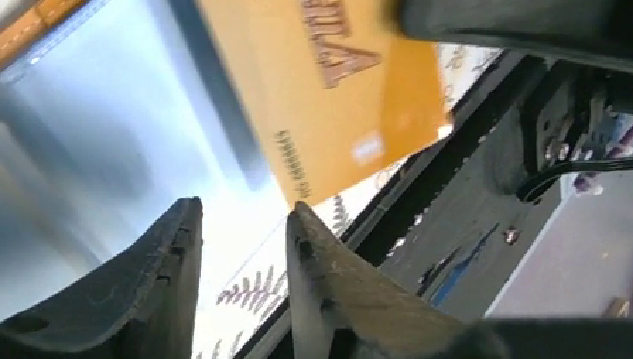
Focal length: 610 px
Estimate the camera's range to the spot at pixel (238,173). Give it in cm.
17.2cm.
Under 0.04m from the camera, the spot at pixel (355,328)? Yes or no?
No
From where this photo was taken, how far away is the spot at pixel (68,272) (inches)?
I'd say 5.5in.
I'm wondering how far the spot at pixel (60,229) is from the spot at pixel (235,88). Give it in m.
0.053m or so.
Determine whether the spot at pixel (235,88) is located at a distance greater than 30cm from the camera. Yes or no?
No
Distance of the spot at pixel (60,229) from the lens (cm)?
About 13.3cm from the camera.
